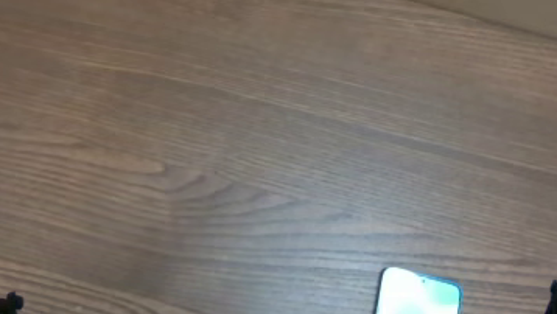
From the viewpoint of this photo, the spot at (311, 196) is 495 mm away.
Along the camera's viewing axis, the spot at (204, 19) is 537 mm out.
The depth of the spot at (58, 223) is 460 mm.
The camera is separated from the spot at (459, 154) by 524 mm.
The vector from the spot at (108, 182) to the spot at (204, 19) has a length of 200 mm.
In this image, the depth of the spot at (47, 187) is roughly 468 mm.
